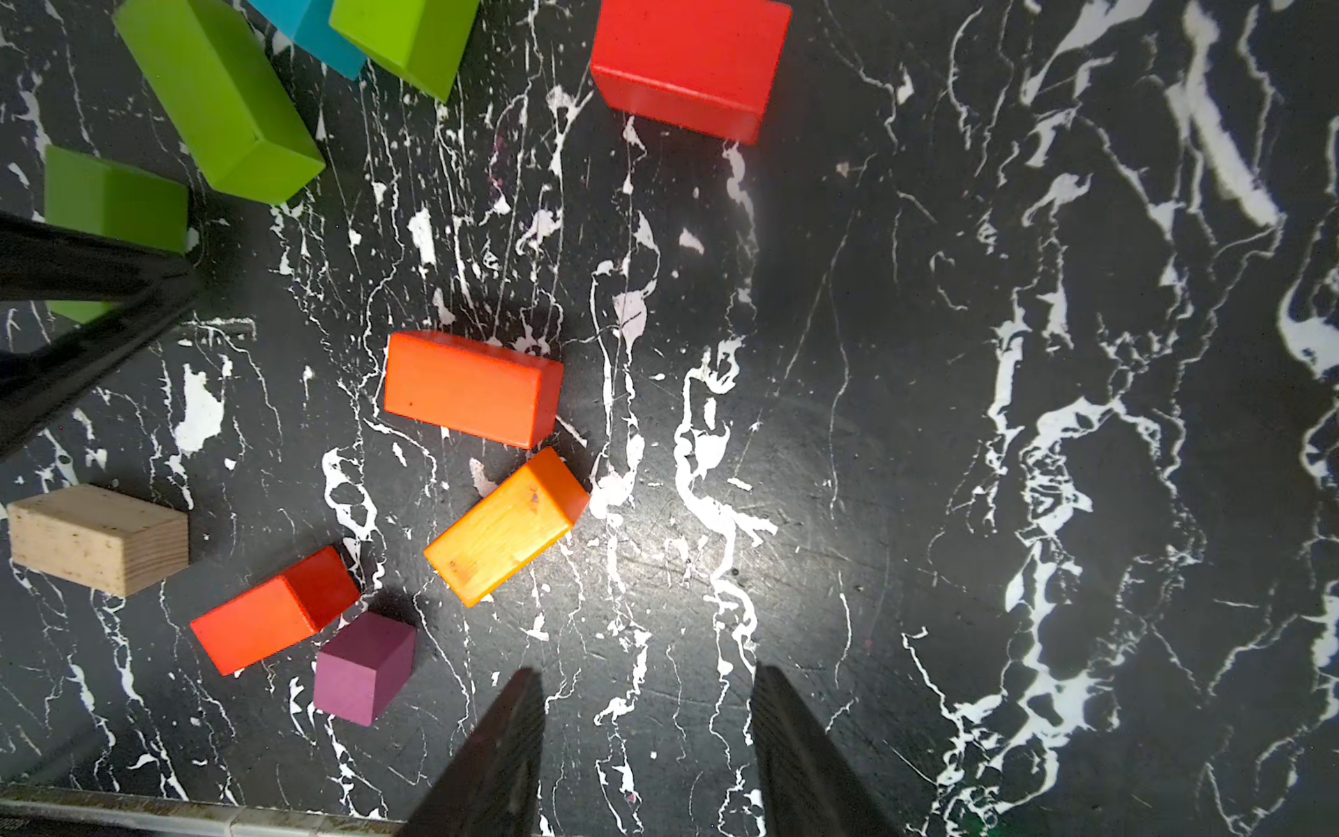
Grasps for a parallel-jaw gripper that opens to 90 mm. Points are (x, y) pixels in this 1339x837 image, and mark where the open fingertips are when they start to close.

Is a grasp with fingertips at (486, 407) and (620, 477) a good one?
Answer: No

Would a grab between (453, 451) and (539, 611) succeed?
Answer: Yes

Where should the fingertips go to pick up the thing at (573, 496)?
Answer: [[481, 467], [556, 564]]

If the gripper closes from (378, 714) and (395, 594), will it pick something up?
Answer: Yes

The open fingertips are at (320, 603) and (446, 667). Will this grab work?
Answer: No

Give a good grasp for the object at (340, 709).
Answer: [[404, 707], [406, 611]]

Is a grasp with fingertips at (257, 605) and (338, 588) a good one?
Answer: No

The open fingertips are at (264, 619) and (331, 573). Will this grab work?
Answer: No

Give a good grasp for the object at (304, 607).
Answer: [[266, 551], [321, 644]]

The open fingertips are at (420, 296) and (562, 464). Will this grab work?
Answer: No

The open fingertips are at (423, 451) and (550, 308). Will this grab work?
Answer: Yes

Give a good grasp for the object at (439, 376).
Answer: [[481, 445], [498, 317]]

